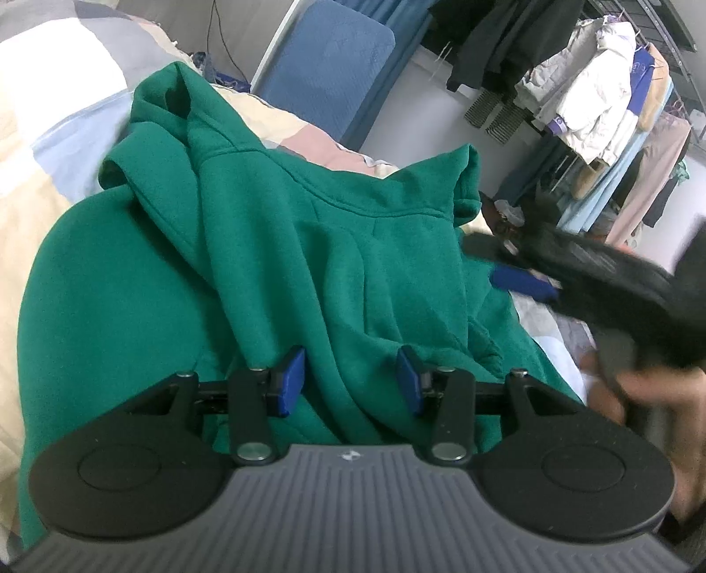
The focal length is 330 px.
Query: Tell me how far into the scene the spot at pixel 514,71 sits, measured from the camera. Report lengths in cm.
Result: The depth is 98.8cm.
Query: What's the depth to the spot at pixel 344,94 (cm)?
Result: Looks like 113.0cm.
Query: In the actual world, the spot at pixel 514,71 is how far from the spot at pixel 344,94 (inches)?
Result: It comes to 27.1in.
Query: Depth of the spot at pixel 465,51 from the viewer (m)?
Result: 1.032m or so.
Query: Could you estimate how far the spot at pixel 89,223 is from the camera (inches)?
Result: 5.8in.
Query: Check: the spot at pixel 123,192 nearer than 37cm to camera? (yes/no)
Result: Yes.
